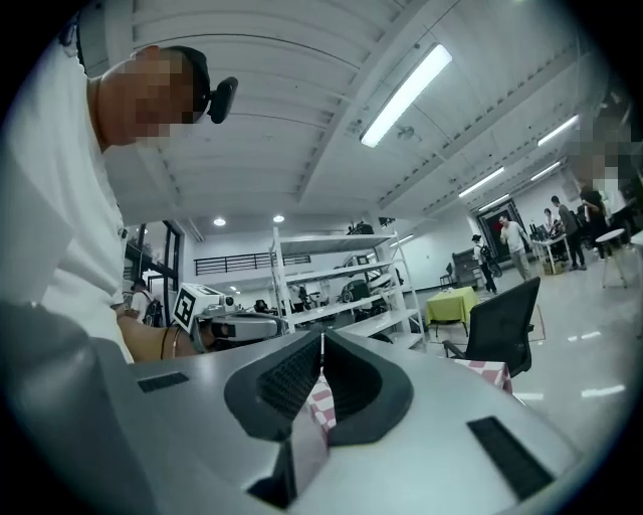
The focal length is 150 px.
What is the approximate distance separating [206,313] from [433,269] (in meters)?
6.144

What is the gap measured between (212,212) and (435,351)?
402.4 cm

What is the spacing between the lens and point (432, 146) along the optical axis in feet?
5.899

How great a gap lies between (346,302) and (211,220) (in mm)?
6490

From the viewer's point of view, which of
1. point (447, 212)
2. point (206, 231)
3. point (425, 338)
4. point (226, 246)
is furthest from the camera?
point (226, 246)

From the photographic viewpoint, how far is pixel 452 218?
396.1 cm

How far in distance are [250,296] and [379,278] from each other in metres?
8.235

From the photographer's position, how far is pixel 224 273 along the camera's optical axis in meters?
6.788

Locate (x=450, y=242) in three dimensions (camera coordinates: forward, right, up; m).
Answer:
(4.122, 4.223, 0.468)

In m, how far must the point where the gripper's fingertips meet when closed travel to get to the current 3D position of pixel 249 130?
1.940

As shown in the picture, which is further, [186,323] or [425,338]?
[425,338]

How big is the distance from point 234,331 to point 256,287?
9.087 m

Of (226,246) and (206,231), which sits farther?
(226,246)

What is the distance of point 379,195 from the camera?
10.052 feet

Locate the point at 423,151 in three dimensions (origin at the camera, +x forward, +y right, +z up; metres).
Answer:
(1.905, 1.645, 1.721)

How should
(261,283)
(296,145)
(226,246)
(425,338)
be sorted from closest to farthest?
(296,145) → (425,338) → (226,246) → (261,283)

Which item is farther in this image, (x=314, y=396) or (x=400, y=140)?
(x=400, y=140)

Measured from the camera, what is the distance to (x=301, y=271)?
322.21 inches

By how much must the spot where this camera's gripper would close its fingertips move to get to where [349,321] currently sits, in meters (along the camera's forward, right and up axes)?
(4.372, 0.841, -1.946)

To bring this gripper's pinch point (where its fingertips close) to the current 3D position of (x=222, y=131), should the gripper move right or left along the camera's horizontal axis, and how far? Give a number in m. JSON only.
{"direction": "left", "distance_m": 1.022}

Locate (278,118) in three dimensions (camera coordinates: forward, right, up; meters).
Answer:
(1.196, -0.443, 1.415)

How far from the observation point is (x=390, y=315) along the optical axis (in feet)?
7.360

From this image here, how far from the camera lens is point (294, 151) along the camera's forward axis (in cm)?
166.7

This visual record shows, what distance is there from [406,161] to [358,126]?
3.956ft

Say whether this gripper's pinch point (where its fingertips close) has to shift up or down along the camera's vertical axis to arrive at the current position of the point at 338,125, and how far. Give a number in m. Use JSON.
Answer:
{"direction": "up", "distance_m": 1.374}

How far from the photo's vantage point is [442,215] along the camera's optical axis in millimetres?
4232

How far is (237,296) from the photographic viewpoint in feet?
26.463
